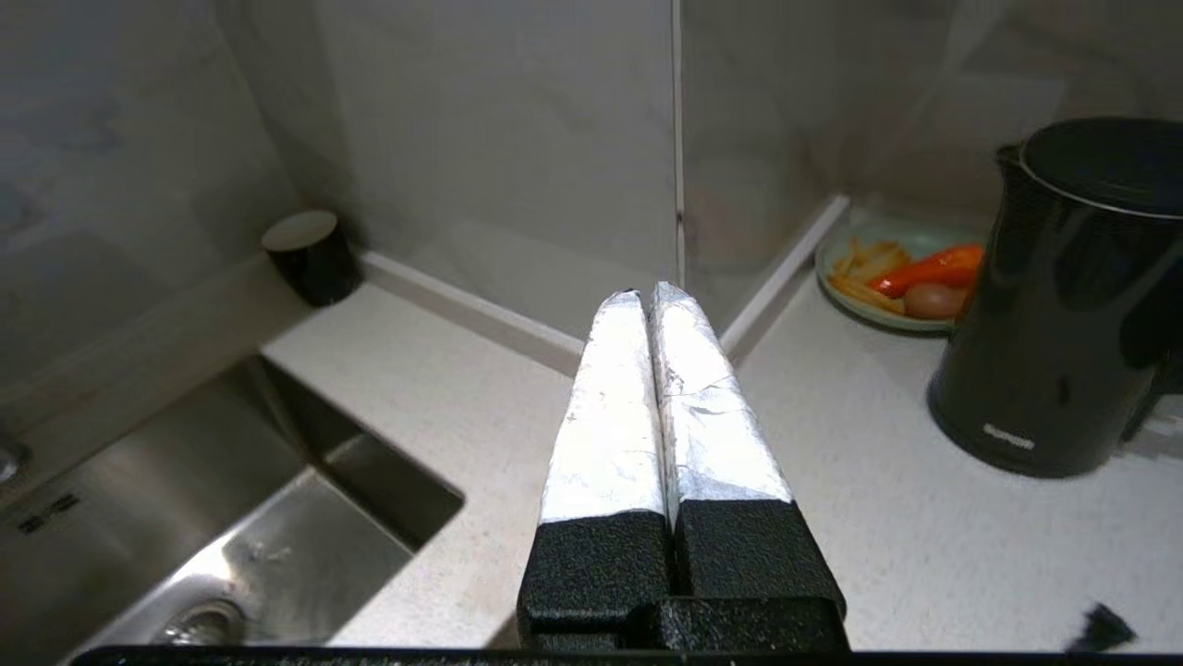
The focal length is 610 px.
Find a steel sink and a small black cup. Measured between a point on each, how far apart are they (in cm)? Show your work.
Steel sink: pixel (185, 546), depth ≈ 74.9 cm
Small black cup: pixel (309, 256), depth ≈ 72.2 cm
Offset in the image plane ≈ 39.6 cm
Depth offset = 74.9 - 72.2 = 2.7 cm
Total distance = sqrt(offset in the image plane^2 + depth offset^2) = sqrt(39.6^2 + 2.7^2) = 39.7 cm
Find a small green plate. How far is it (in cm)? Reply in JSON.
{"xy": [869, 314], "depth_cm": 62.8}
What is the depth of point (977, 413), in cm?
48.8
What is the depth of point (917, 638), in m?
0.405
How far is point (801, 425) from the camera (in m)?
0.552
